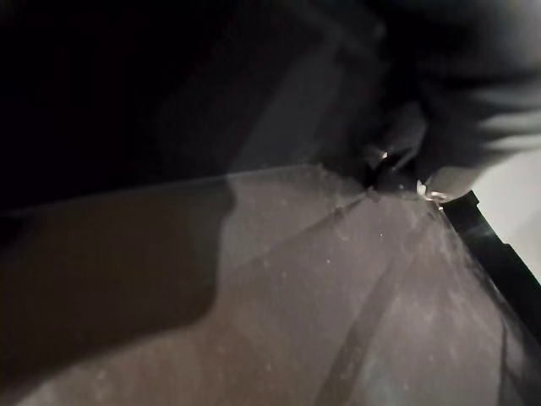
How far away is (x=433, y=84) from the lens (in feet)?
0.204

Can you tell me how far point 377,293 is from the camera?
3.49 inches

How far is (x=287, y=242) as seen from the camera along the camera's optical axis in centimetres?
7.5

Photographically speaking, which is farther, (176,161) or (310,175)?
(310,175)

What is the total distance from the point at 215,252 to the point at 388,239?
77mm

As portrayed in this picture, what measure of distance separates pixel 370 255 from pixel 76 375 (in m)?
0.086

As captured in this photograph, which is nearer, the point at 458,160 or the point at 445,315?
the point at 458,160

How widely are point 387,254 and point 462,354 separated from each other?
4.8 cm

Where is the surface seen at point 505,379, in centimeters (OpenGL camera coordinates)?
(10.2, -7.6, -11.4)

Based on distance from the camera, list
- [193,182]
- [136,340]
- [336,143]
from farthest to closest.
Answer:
1. [336,143]
2. [193,182]
3. [136,340]

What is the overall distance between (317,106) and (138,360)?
73 millimetres

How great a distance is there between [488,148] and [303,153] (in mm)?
51

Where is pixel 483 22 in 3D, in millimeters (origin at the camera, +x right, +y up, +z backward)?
(38, 35, -47)

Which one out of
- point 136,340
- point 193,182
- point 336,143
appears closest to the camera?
point 136,340

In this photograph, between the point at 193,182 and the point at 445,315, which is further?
the point at 445,315

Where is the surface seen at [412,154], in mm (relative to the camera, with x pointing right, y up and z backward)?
(47, 20, -91)

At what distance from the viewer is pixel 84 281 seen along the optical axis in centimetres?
4.7

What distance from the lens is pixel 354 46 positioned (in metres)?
0.062

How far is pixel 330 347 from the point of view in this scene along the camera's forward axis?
68 mm

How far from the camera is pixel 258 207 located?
0.075 metres

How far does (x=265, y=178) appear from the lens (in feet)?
0.264

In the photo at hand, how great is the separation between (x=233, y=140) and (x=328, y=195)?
0.043m

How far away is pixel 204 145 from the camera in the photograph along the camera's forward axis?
6.3 centimetres
